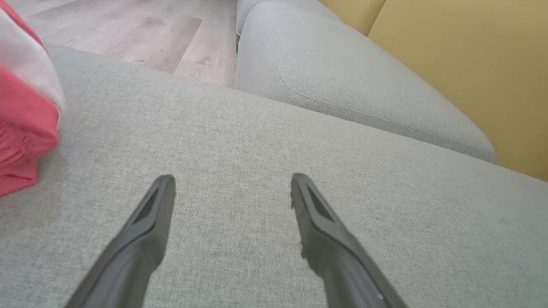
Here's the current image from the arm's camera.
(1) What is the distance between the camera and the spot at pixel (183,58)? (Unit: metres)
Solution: It's 1.409 metres away.
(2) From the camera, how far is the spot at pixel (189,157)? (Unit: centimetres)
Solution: I'd estimate 22.6 centimetres.
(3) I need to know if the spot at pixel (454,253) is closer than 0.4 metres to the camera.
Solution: yes
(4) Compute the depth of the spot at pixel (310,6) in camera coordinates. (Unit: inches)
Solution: It's 64.3 inches away.
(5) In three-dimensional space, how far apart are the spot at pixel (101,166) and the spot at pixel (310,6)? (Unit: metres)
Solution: My estimate is 1.688 metres.
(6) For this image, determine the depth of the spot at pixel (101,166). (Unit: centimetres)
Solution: Its depth is about 18.6 centimetres.
